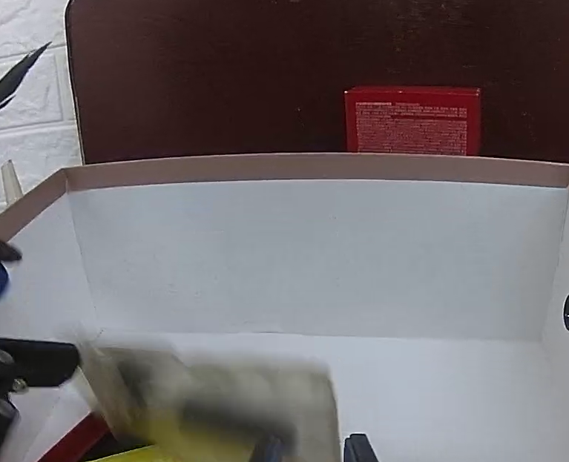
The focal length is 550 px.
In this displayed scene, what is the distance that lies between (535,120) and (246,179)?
0.23 meters

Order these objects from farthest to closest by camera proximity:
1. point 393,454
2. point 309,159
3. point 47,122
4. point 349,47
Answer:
1. point 47,122
2. point 349,47
3. point 309,159
4. point 393,454

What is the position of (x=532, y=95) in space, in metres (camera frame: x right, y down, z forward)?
(0.180, -0.106, 0.372)

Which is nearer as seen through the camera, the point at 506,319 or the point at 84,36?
the point at 506,319

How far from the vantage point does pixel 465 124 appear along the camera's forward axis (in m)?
0.35

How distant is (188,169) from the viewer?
0.28m

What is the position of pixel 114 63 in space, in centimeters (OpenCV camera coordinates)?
(-13.6, -13.9, 41.9)

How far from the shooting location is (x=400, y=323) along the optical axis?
0.972 ft

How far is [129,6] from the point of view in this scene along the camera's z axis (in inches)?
15.81

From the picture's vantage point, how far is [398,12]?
1.215 ft

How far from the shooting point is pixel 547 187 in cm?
25.7

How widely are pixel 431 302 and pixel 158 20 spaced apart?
29.2 centimetres

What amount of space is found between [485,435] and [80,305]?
0.752 feet

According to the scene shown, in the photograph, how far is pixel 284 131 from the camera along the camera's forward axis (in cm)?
41.3

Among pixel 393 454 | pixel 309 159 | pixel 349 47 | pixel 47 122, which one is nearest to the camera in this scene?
pixel 393 454

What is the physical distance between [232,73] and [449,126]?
0.536 feet

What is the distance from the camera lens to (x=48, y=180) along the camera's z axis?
10.94 inches

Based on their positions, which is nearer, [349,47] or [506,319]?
[506,319]

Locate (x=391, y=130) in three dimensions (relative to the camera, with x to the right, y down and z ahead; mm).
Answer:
(72, -70, 371)

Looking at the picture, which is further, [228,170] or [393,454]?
[228,170]

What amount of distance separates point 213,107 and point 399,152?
0.478ft

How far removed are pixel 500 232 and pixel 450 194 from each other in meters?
0.03

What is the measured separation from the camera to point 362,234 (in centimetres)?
28.0
